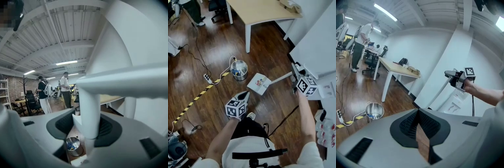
From the camera, how far is point (112,46)?
100 cm

Based on this photo, what's the distance between point (44,78) and point (107,64)?
582 cm

depth of point (76,41)
175 cm

What's the camera depth reading for point (100,57)?
178 cm

Looking from the camera, how much further away is point (44,78) than point (67,93)?
232 cm

Judging from the image, how far is point (76,41) from point (107,109)?
304 cm

For this image, determine the depth of point (107,109).
164 cm

What depth does the camera see point (107,64) at?
145 cm

